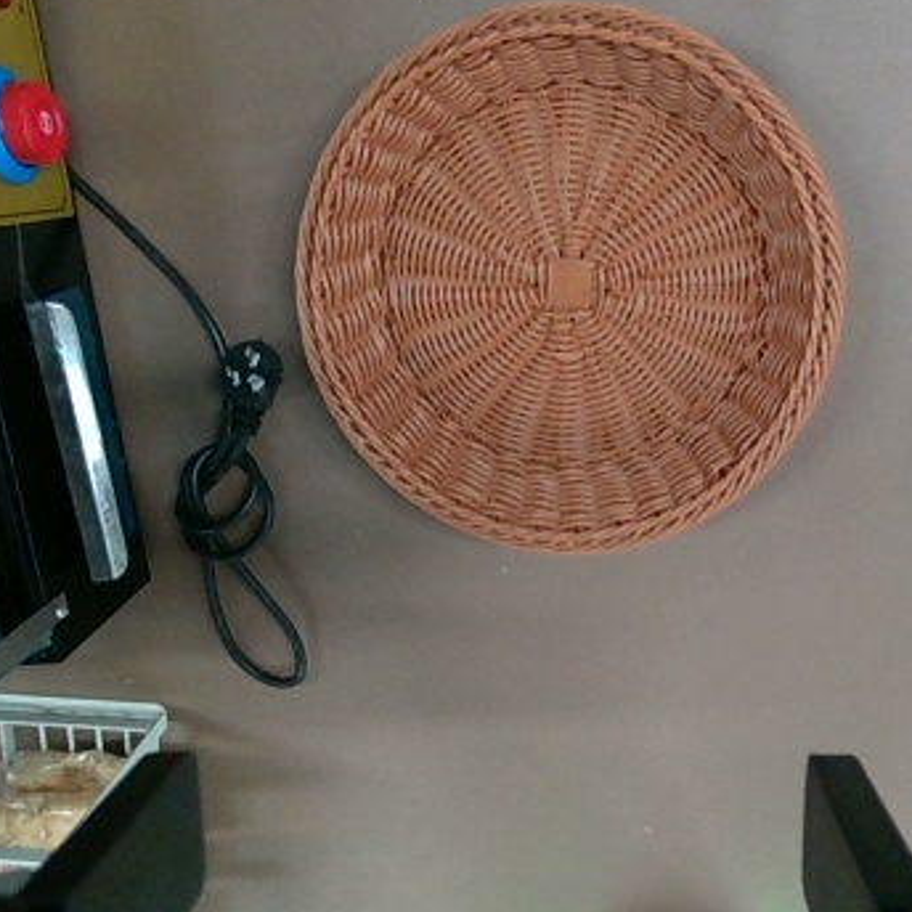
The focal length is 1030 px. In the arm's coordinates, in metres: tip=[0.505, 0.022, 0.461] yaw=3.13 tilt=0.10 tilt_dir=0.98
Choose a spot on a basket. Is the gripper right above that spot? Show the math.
Basket: pixel (568, 274)
Going straight down, the gripper lands at: (604, 339)
Error right in the image: about -0.019 m
Error up in the image: about 0.038 m
Image right, in the arm's axes = (cos(yaw), sin(yaw)) = (cos(3.13), sin(3.13)) = (-1.000, 0.012)
Image up, in the arm's axes = (-sin(yaw), cos(yaw)) = (-0.012, -1.000)
Move = error right * image right + error up * image up = -0.019 * (-1.000, 0.012) + 0.038 * (-0.012, -1.000) = (0.019, -0.038) m
Goal = tip + move = (0.505, 0.022) + (0.019, -0.038) = (0.524, -0.016) m
Length of the move = sqrt(0.019^2 + (-0.038)^2) = 0.042 m
Lined up (within 0.02 m)? 0.042 >= 0.02, so no
